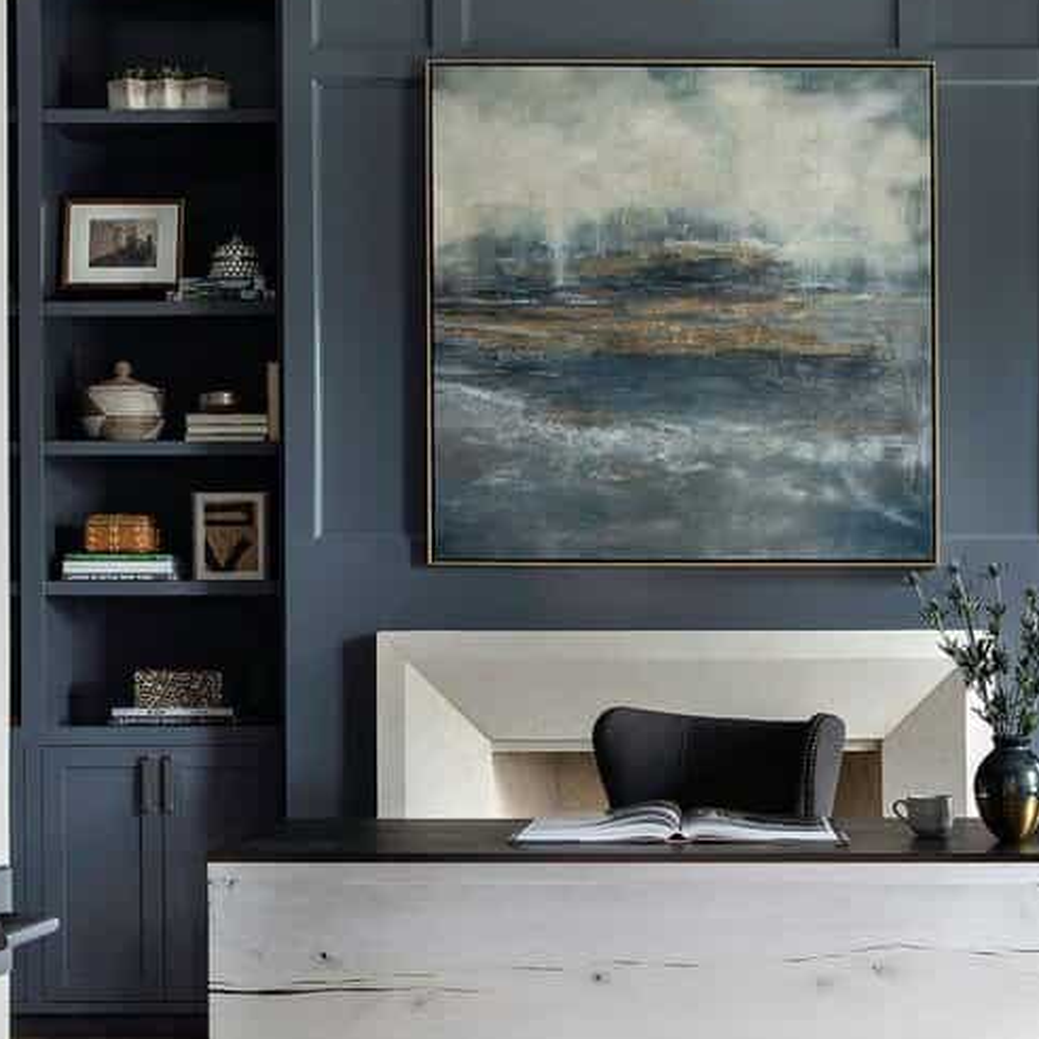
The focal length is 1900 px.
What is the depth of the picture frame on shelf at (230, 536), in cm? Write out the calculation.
Edge pixels: (230, 491), (230, 582)
True span ≈ 26.2 cm
Span in the image = 582 − 491 = 91 px
Depth = focal length × true span / span in the image = 1900 × 26.2 / 91 = 547.0 cm
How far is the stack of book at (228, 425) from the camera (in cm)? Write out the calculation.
Edge pixels: (184, 427), (270, 427)
True span ≈ 24.3 cm
Span in the image = 270 − 184 = 86 px
Depth = focal length × true span / span in the image = 1900 × 24.3 / 86 = 536.9 cm
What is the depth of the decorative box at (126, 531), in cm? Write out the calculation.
Edge pixels: (81, 533), (162, 535)
True span ≈ 22.9 cm
Span in the image = √((162 − 81)² + (535 − 533)²) = 81 px
Depth = focal length × true span / span in the image = 1900 × 22.9 / 81 = 537.2 cm
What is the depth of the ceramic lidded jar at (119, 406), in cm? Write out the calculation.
Edge pixels: (85, 401), (163, 401)
True span ≈ 22.3 cm
Span in the image = 163 − 85 = 78 px
Depth = focal length × true span / span in the image = 1900 × 22.3 / 78 = 543.2 cm
